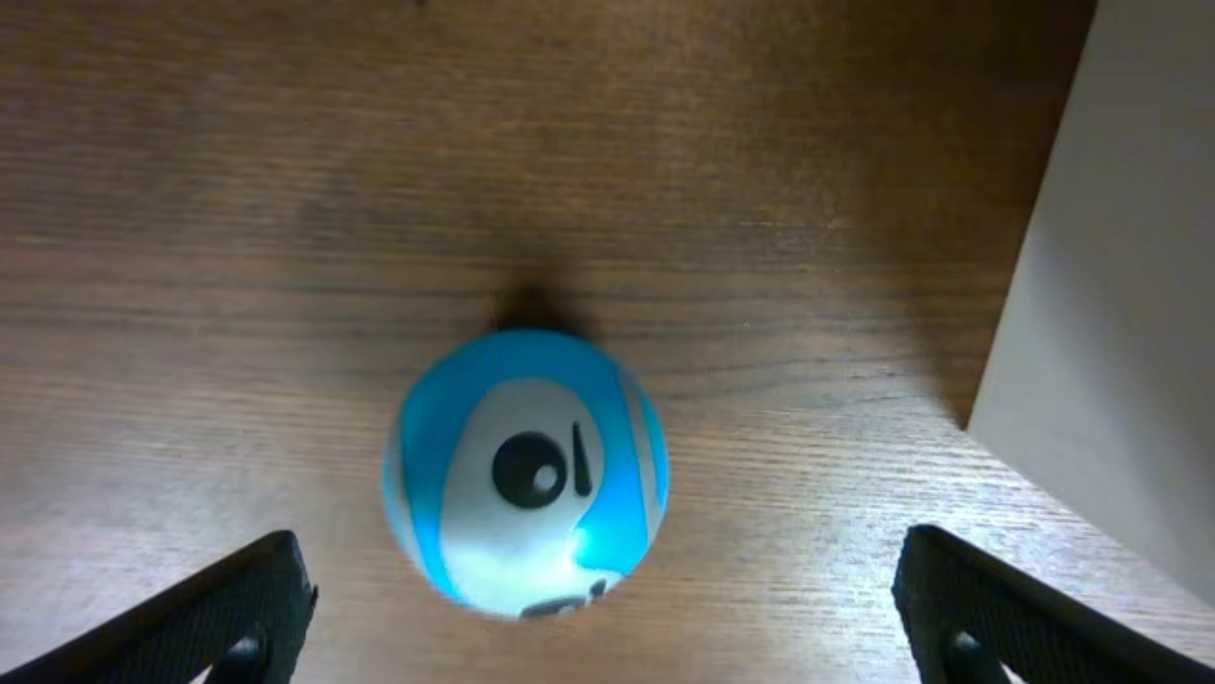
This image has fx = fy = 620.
| depth of the round blue-and-white toy @ (x=524, y=458) (inches) | 4.2 |
| the round blue-and-white toy @ (x=524, y=458) width (inches) | 2.1 |
